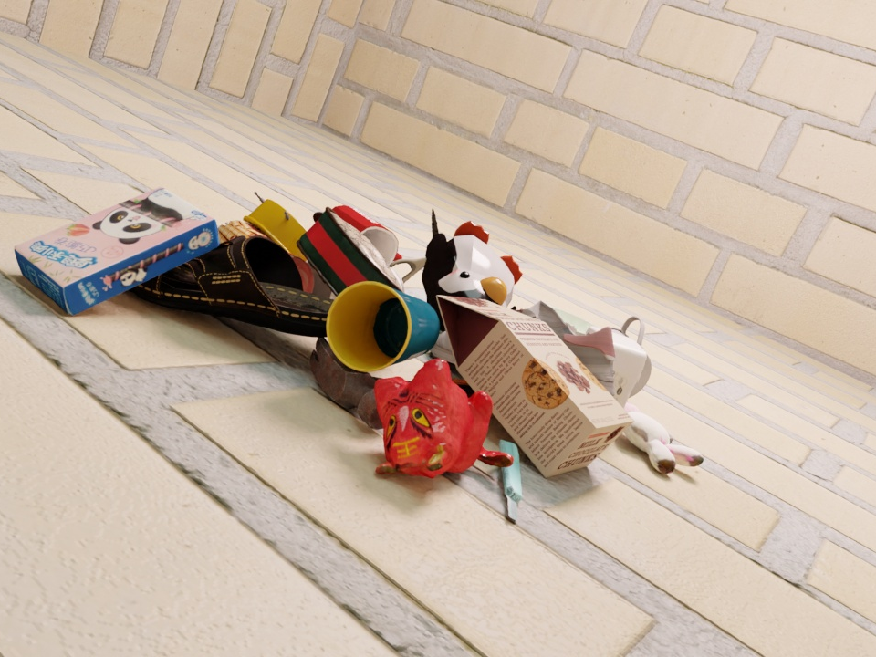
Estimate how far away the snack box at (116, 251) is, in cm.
75.0
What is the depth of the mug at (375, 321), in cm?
77.3
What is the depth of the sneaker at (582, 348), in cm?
94.3
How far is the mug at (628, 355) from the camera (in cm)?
114.7
